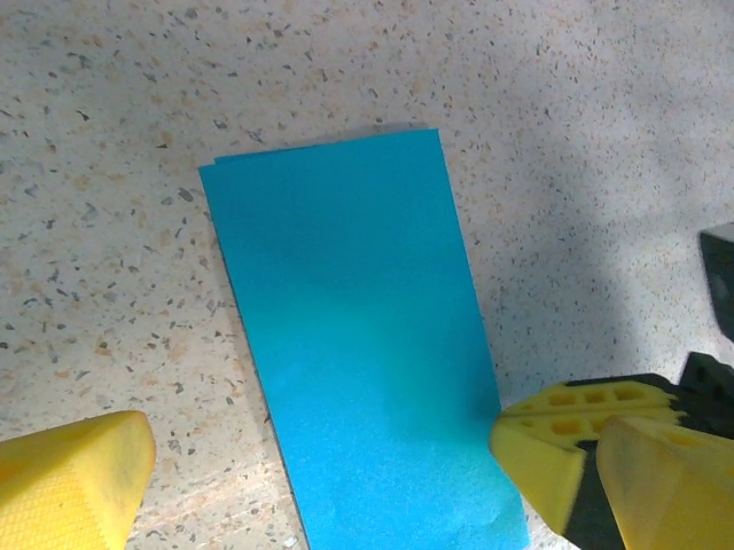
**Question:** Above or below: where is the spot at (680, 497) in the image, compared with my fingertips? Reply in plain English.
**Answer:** The spot at (680, 497) appears below the fingertips in the image.

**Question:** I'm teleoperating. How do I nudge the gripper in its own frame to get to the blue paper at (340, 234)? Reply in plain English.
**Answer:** Go 13 mm to the left, 9 mm up and 91 mm forward.

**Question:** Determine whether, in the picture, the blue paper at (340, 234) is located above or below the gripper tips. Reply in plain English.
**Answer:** The blue paper at (340, 234) appears above the gripper tips in the picture.

